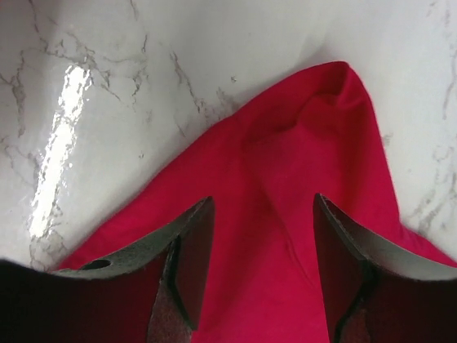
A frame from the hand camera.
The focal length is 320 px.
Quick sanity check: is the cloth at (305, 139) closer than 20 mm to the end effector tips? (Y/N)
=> N
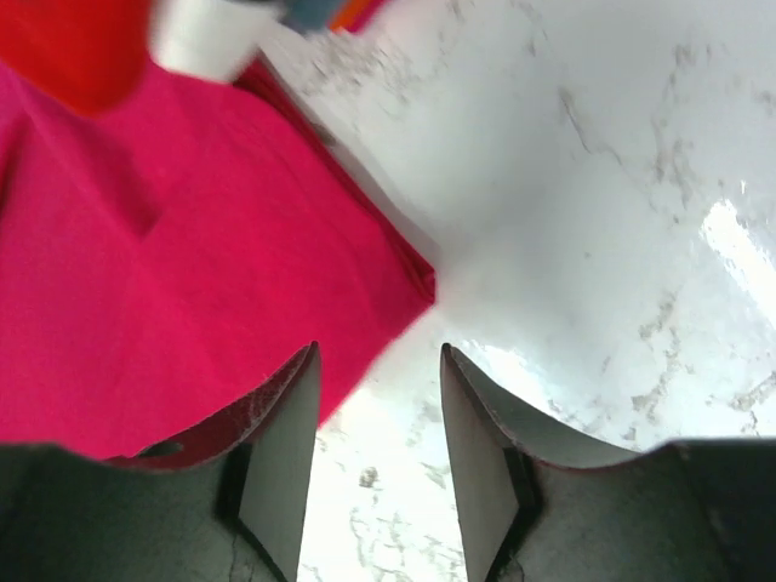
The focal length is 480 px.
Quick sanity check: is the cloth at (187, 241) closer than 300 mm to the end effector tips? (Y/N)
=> Y
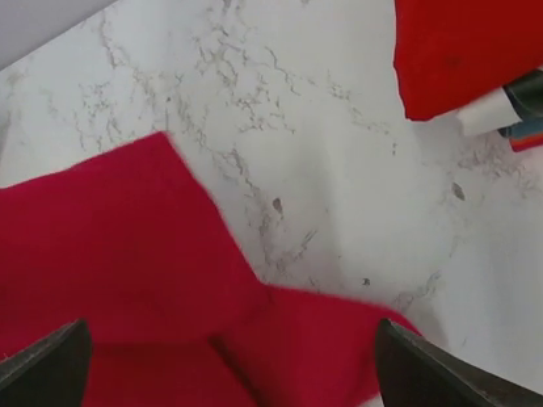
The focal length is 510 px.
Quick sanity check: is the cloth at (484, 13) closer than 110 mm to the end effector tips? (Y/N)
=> N
